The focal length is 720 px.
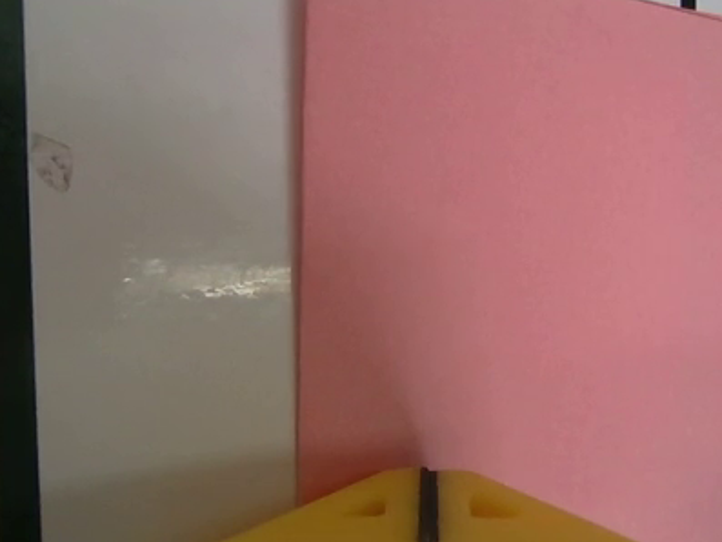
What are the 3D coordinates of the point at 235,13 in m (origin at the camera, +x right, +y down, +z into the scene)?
(-0.014, -0.029, 0.081)

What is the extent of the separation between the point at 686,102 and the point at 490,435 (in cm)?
6.4

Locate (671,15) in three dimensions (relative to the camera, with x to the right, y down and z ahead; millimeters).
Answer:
(51, -42, 112)

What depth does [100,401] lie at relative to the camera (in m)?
0.08

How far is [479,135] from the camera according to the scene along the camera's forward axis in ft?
0.32

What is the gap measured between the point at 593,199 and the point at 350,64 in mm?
44

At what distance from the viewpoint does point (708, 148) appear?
0.12 m

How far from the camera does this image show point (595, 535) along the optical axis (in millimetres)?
72

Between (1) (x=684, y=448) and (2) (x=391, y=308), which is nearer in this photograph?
(2) (x=391, y=308)

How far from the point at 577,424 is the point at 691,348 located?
28mm

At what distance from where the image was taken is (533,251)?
4.04 inches

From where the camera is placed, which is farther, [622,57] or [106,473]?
[622,57]

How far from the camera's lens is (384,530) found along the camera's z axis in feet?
0.25

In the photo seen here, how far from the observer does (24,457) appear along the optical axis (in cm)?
7.5

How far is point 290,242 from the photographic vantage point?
8.6 centimetres

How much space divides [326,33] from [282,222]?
23 millimetres

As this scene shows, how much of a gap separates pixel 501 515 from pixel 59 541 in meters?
0.05

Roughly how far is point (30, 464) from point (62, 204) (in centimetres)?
2.6

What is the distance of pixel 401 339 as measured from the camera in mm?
94

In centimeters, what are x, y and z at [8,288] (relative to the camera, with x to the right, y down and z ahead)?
(-3.5, 0.2, 7.4)
